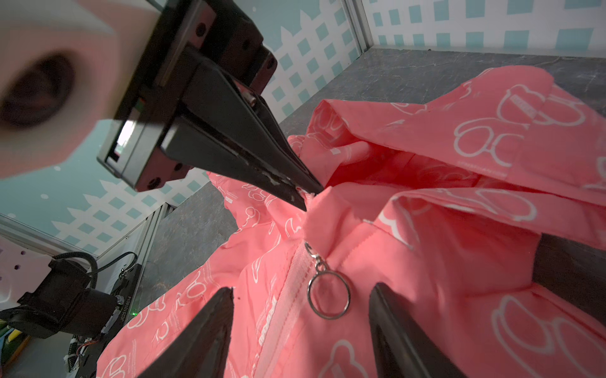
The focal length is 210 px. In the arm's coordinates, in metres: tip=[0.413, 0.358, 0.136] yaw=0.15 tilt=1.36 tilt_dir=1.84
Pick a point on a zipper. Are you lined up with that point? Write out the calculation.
Zipper: pixel (293, 294)
Where the gripper would land if lowered straight down: (321, 322)
Error right in the image ≈ -0.015 m
Error up in the image ≈ 0.015 m
Image right, in the arm's axes = (cos(yaw), sin(yaw)) = (cos(0.15), sin(0.15)) = (0.989, 0.149)
Image up, in the arm's axes = (-sin(yaw), cos(yaw)) = (-0.149, 0.989)
Move = error right × image right + error up × image up = -0.015 × (0.989, 0.149) + 0.015 × (-0.149, 0.989) = (-0.017, 0.013) m
Goal = tip + move = (0.413, 0.358) + (-0.017, 0.013) = (0.396, 0.371) m
Distance to move = √((-0.017)² + 0.013²) = 0.021 m
Lined up (within 0.02 m)? 0.021 ≥ 0.02, so no
